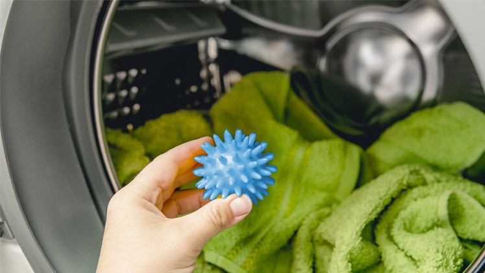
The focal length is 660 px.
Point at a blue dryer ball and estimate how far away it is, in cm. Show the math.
Position in the image: (235, 167)
Edge pixels: (194, 170), (275, 166)
Apparent size = √((275 - 194)² + (170 - 166)²) = 81 px
Real size ≈ 6.3 cm
Distance from the camera = focal length × real size / apparent size = 660 × 6.3 / 81 = 51.3 cm
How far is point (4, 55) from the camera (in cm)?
53.7
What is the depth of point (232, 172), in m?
0.50
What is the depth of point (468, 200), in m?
0.55
